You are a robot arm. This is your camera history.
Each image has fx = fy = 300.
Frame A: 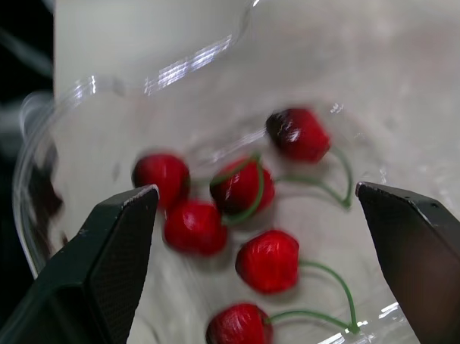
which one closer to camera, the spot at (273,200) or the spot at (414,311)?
The spot at (414,311).
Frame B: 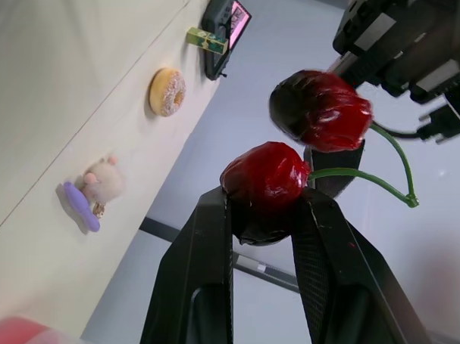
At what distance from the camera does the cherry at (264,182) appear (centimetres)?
Approx. 8.0 cm.
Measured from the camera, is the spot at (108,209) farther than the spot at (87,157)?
Yes.
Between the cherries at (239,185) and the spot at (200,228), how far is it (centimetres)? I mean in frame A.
Approx. 2.7 cm.
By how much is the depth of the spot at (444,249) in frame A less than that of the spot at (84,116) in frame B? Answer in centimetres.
25.1 cm.
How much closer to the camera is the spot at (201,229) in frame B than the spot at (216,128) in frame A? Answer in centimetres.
9.7 cm.
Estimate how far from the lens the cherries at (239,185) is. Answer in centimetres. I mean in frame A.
Approx. 14.1 cm.
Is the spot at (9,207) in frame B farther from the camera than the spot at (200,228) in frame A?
Yes.
